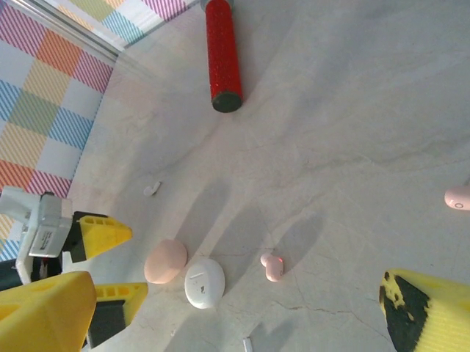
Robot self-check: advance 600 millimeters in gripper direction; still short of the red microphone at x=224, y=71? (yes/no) No.
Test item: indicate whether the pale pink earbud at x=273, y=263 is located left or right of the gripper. right
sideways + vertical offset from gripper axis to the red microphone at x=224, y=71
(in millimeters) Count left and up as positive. +12, +32
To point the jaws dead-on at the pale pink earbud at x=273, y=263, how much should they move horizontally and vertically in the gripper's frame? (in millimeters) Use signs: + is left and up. -35, -109
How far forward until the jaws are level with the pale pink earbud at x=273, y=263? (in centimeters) 12.7
